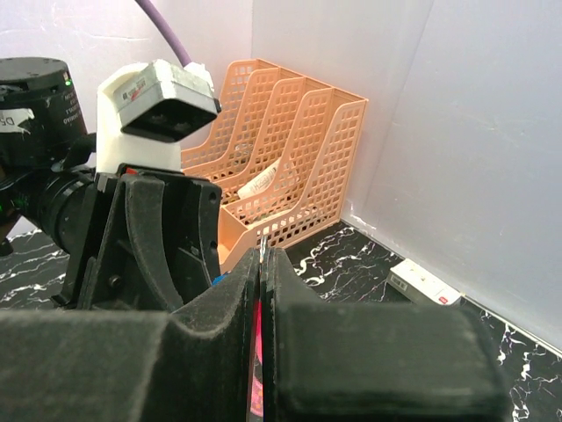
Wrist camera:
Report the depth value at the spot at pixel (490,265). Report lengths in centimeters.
Approximately 60.1cm.
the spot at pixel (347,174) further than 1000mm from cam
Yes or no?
no
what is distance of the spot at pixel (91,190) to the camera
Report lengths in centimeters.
Maybe 18.4cm.
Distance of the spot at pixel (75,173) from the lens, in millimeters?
It's about 231mm away.
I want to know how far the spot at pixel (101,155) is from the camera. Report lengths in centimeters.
I'd estimate 18.4cm.
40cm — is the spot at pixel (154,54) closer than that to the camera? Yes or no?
no
